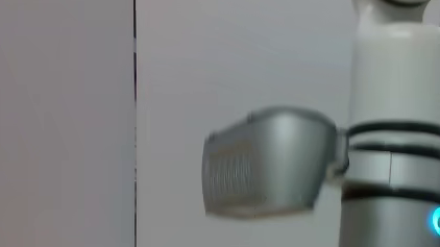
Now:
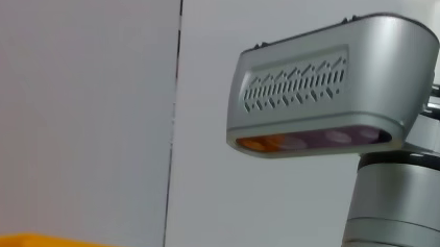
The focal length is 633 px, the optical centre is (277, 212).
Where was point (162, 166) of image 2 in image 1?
[126, 199]
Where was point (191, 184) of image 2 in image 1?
[158, 216]
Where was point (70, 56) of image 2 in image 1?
[19, 96]
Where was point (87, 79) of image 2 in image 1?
[39, 118]
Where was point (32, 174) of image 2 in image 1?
out of view
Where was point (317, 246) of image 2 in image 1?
out of view
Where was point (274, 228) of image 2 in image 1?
out of view
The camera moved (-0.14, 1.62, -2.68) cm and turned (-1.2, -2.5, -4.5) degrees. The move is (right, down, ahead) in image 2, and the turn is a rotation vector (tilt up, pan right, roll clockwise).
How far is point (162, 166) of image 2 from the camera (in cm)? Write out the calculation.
Same point in image 1: (126, 199)
Lens distortion: small
Without the rotation = (126, 199) rotated by (1.2, 2.5, 4.5) degrees = (157, 175)
Disparity in y = 175 - 166 = 9 px, too small to triangulate
Estimated depth ≈ 89.2 cm
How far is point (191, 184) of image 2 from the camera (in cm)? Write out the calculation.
Same point in image 1: (158, 216)
Lens distortion: small
Without the rotation = (158, 216) rotated by (1.2, 2.5, 4.5) degrees = (187, 195)
Disparity in y = 195 - 184 = 11 px
Pixels from centre = 195 - 212 = -17 px
Depth = (focal length · move down - pixels from centre · move ahead) / disparity = (633 · 1.62 - (-17) · (-2.68)) / 11 = (1025.46 - 45.56) / 11 = 979.9 / 11 = 89.1 cm
